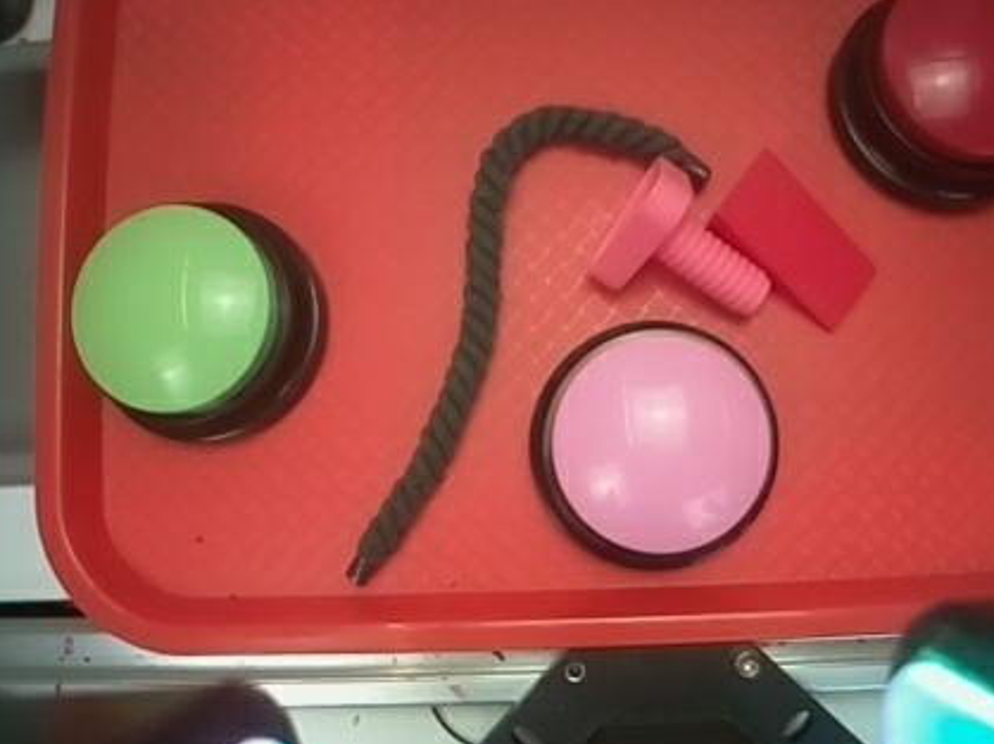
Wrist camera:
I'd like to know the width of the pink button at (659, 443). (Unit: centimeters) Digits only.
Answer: 7.9
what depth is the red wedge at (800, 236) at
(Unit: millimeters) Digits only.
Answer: 278
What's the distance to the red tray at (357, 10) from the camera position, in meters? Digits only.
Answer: 0.295
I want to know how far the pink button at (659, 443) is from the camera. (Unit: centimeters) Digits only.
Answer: 25.2
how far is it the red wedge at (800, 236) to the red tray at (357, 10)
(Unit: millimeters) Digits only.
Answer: 191
